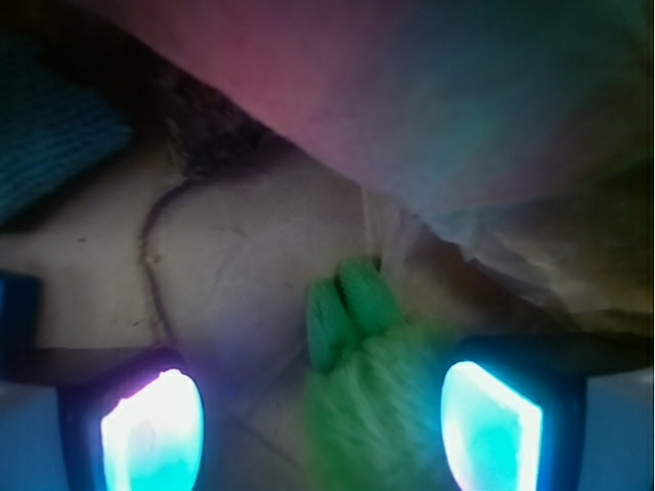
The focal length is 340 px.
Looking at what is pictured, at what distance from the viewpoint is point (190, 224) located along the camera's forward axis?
80mm

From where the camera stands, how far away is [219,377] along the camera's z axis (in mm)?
81

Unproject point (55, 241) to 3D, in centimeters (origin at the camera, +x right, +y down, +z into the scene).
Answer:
(-6.0, -0.2, 7.5)

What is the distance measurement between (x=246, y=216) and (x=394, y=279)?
0.133 ft

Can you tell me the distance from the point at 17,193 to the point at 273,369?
66 millimetres

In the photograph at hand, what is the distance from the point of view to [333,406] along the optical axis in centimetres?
8.2

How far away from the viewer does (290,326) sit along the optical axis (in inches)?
3.29

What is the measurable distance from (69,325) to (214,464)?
4.9cm

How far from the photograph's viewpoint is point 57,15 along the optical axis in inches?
2.38

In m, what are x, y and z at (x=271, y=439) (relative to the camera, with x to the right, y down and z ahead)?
(-0.010, 0.048, 0.083)

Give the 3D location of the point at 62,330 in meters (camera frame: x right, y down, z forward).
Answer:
(-0.058, 0.019, 0.076)

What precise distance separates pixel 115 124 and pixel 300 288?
0.179 feet

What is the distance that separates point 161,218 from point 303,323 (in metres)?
0.043

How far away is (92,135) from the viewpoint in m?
0.065

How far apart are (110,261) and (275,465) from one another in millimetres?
65

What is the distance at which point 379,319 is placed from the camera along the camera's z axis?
0.267 ft

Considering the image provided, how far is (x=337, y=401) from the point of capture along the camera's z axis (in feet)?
0.267

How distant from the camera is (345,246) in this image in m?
0.084
